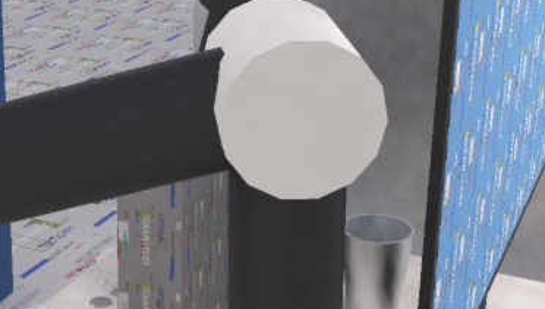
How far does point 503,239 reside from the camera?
1121 mm

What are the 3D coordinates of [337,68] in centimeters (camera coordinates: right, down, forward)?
(3.5, -4.6, 65.8)

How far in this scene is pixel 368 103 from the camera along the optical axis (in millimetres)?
668

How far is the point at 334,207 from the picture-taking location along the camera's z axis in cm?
71.3

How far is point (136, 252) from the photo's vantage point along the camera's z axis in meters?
0.975

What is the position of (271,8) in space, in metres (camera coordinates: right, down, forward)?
(0.000, -0.085, 0.713)

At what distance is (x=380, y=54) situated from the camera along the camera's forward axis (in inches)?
56.36

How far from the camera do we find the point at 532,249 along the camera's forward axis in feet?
4.705

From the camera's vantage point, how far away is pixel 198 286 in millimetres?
1034

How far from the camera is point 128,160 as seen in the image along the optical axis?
690 mm

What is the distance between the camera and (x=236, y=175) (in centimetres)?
71.0

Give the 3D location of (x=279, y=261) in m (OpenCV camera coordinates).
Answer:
(0.004, 0.062, 0.712)
